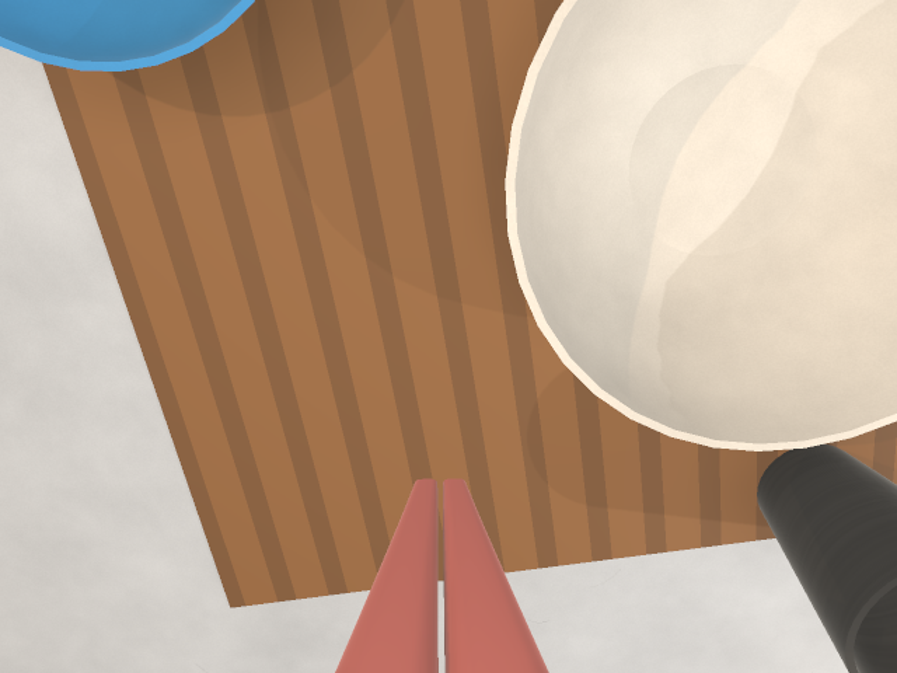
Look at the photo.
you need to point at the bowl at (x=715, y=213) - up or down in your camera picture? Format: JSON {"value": "up"}
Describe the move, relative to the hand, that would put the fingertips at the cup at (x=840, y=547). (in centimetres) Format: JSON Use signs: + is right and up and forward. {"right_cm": 15.3, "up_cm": -9.0, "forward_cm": 9.9}
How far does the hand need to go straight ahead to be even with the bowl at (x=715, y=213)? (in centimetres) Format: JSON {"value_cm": 16.6}
